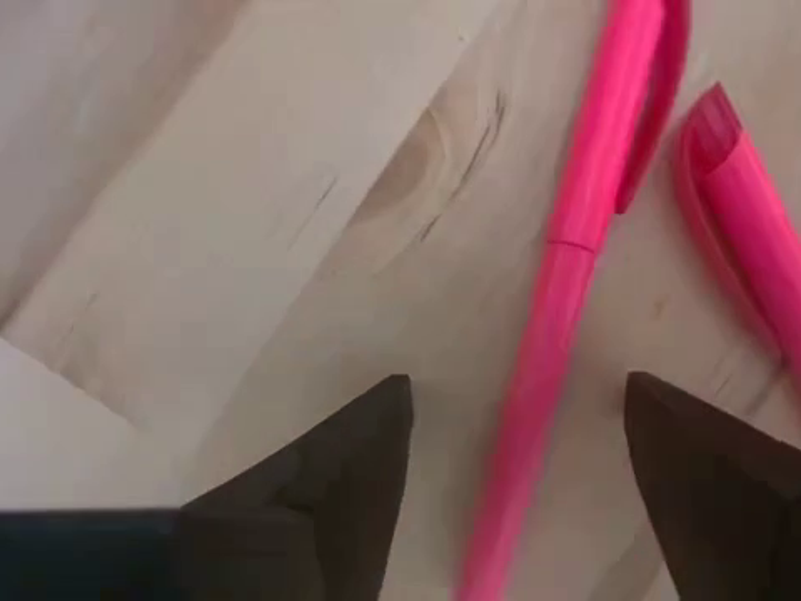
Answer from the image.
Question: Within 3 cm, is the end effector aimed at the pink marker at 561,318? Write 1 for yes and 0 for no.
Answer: 1

